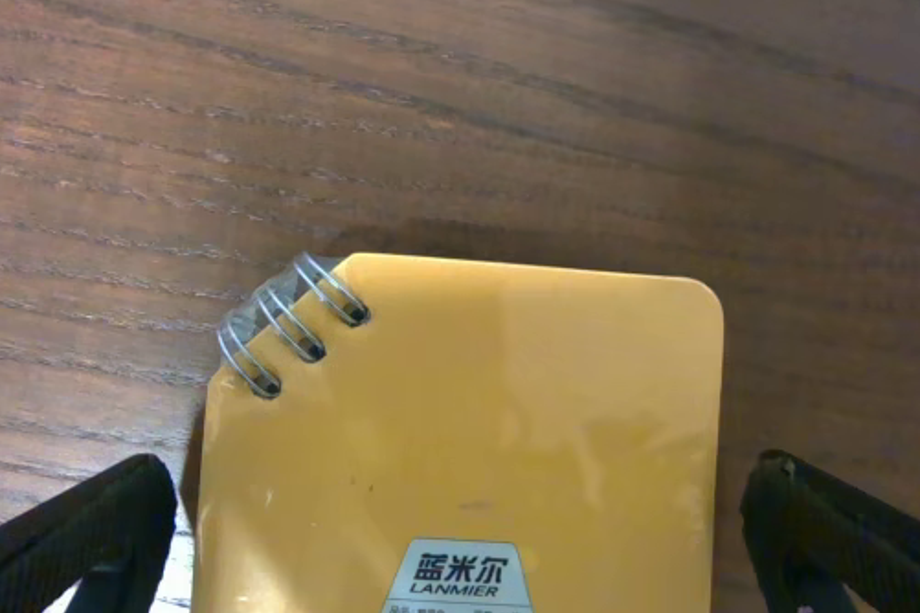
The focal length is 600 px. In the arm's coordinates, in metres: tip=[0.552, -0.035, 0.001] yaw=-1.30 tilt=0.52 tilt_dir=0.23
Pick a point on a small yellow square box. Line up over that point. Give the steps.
Small yellow square box: pixel (474, 452)
Spot straight below the gripper: (448, 502)
Offset right in the image ≈ 0.004 m
Offset up in the image ≈ 0.009 m
Image right, in the arm's axes = (cos(yaw), sin(yaw)) = (cos(-1.30), sin(-1.30)) = (0.267, -0.964)
Image up, in the arm's axes = (-sin(yaw), cos(yaw)) = (0.964, 0.267)
Move = offset right × image right + offset up × image up = 0.004 × (0.267, -0.964) + 0.009 × (0.964, 0.267) = (0.010, -0.001) m
Target = tip + move = (0.552, -0.035) + (0.010, -0.001) = (0.562, -0.036) m
Distance to move = √(0.010² + (-0.001)²) = 0.010 m
Already lined up (within 0.02 m)? 0.010 < 0.02, so yes
